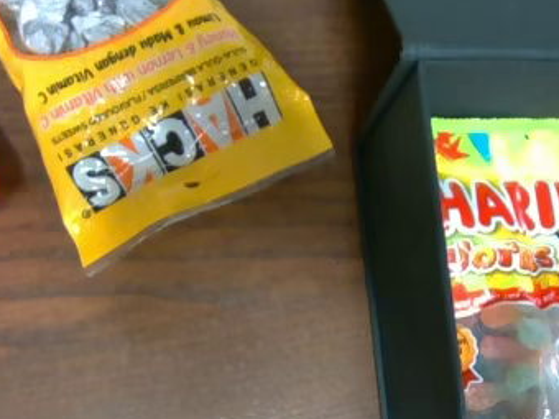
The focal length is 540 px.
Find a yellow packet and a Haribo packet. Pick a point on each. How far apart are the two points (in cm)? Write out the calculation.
Yellow packet: at (173, 119), depth ~ 21.5 cm
Haribo packet: at (549, 181), depth ~ 24.4 cm
Gap across the image ~ 16.5 cm
Depth gap = 24.4 - 21.5 = 2.9 cm
Distance = sqrt(gap across the image**2 + depth gap**2) = sqrt(16.5**2 + 2.9**2) = 16.8 cm
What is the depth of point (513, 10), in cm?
19.8
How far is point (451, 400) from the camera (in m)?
0.171
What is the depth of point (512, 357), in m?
0.221
